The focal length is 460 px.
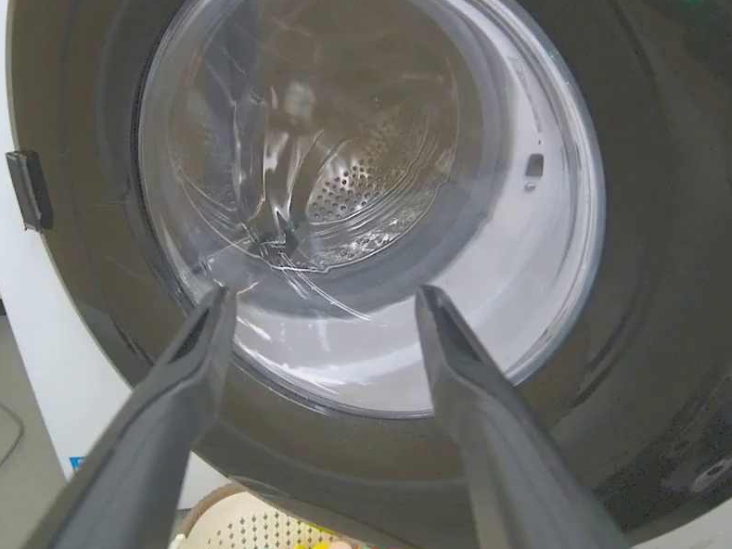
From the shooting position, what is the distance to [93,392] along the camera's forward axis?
45.8 centimetres

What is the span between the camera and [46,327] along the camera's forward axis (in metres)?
0.413

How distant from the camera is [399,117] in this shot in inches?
16.50

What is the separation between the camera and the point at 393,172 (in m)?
0.448

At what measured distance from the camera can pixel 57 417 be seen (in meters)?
0.467

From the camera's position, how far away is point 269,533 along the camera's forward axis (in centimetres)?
50.6

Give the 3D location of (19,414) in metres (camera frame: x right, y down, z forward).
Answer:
(-0.587, 0.239, 0.716)

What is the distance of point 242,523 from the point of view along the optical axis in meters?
0.490

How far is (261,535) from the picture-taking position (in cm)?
50.4

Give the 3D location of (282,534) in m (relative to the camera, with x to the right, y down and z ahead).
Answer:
(-0.097, 0.298, 0.511)

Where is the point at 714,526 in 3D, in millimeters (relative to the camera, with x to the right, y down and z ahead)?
(496, 359, 654)

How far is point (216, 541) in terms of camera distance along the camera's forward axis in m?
0.474
